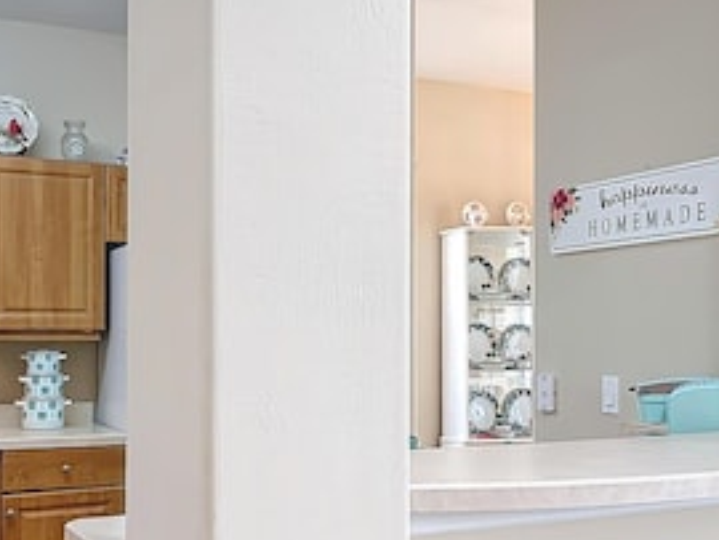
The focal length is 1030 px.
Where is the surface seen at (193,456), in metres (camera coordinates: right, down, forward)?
(-0.22, 0.25, 1.34)

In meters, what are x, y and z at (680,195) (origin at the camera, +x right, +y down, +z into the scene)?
(0.87, -0.20, 2.86)

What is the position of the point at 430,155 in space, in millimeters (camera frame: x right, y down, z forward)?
(401, -652, 6032)

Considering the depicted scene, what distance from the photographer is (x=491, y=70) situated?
18.6ft

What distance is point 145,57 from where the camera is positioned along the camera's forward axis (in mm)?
1518

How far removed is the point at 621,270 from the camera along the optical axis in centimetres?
307

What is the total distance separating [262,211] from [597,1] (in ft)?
7.18

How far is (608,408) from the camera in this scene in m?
3.11

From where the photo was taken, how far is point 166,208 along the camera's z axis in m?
1.44

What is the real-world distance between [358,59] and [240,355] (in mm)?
433

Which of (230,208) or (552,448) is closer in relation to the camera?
(230,208)

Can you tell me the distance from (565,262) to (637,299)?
351 mm

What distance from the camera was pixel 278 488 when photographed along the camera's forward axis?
4.35 feet

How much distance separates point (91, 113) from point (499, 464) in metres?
3.62

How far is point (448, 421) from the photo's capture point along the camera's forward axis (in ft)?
19.3

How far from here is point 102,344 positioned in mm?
4787

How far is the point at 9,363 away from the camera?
4627 mm

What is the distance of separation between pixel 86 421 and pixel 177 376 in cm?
359

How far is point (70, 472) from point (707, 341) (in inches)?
103

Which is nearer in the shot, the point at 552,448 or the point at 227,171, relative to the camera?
the point at 227,171
